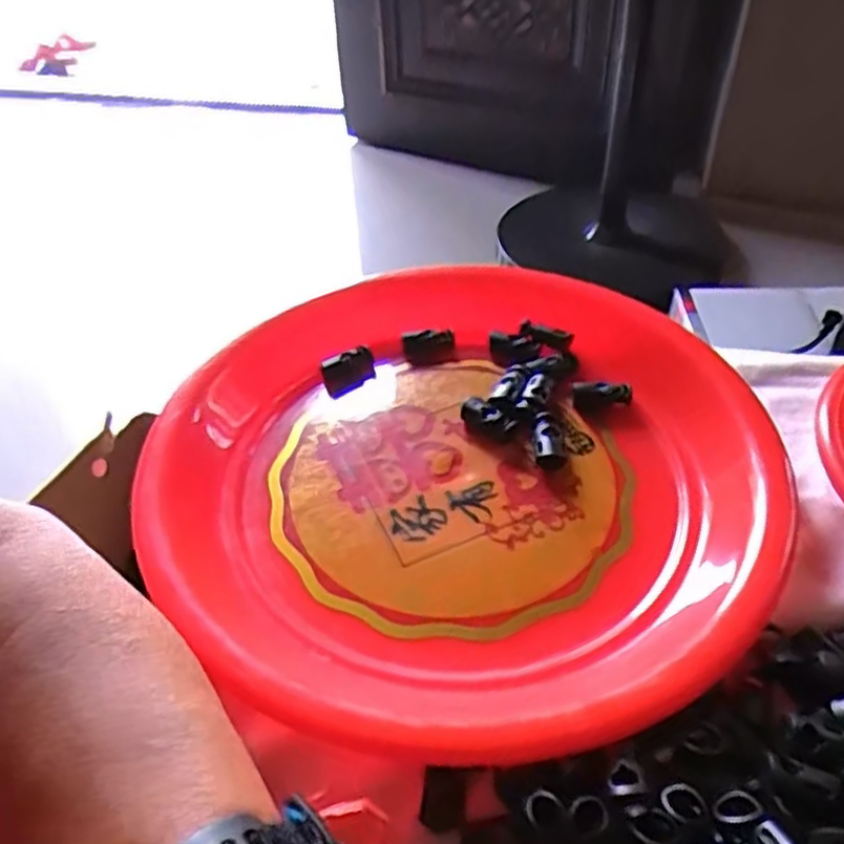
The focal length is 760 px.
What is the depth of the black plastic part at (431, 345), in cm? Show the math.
Edges: (401, 347), (455, 347)
Physical span ≈ 2.8 cm
Apparent span = 455 − 401 = 54 px
Depth = focal length × physical span ÷ apparent span = 760 × 2.8 ÷ 54 = 39.4 cm
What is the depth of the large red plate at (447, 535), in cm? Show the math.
Edges: (131, 514), (795, 514)
Physical span ≈ 28.4 cm
Apparent span = 795 − 131 = 664 px
Depth = focal length × physical span ÷ apparent span = 760 × 28.4 ÷ 664 = 32.5 cm
